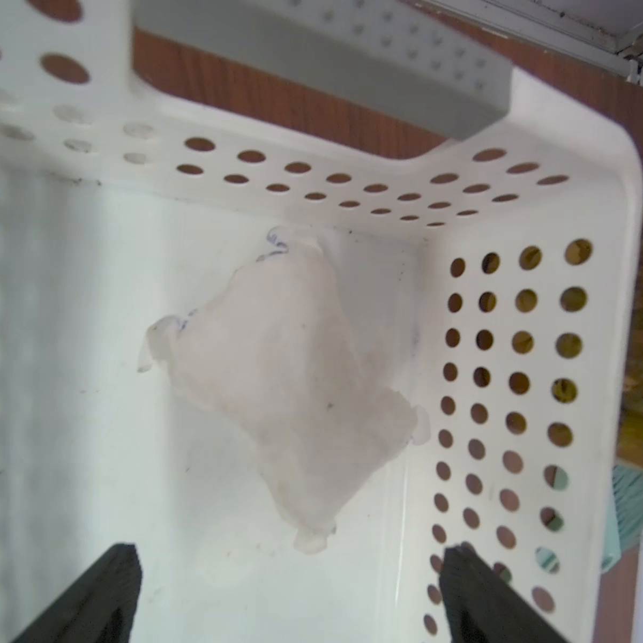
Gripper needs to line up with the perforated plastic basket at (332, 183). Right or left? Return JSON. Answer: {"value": "right"}
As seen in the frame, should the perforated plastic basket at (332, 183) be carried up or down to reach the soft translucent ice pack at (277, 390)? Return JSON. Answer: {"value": "down"}
